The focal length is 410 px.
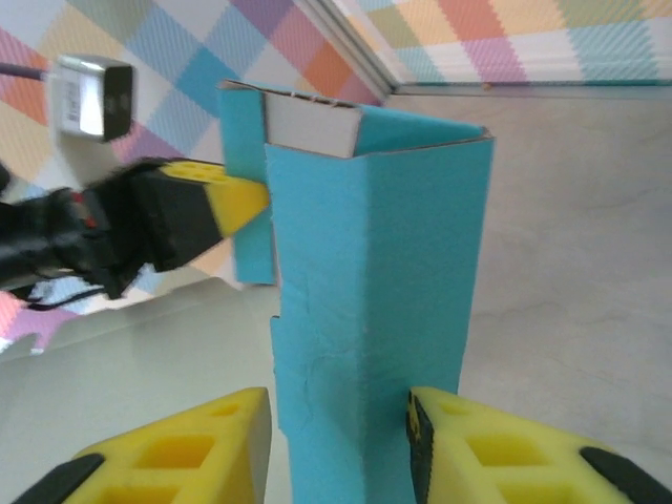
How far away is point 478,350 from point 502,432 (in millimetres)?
435

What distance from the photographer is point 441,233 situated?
3.30 inches

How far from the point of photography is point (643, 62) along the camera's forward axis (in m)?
0.483

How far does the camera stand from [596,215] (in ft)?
1.487

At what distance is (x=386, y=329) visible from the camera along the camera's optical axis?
8.5 cm

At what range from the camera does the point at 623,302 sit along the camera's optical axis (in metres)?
0.397

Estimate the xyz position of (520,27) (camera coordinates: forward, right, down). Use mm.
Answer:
(550, 255, -304)

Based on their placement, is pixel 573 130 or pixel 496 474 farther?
pixel 573 130

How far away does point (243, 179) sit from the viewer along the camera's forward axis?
0.257 meters

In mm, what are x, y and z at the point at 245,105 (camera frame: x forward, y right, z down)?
(234, -49, -84)

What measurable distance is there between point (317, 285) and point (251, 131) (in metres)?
0.180

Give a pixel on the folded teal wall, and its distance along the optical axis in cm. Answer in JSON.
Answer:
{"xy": [378, 316], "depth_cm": 8.3}

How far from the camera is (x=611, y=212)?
44.5cm

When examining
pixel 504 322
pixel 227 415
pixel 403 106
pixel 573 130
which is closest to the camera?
pixel 227 415

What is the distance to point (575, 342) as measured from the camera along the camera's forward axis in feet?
1.339

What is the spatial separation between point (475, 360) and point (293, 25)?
675 mm

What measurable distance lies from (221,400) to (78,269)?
224mm

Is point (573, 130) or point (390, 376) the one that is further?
point (573, 130)
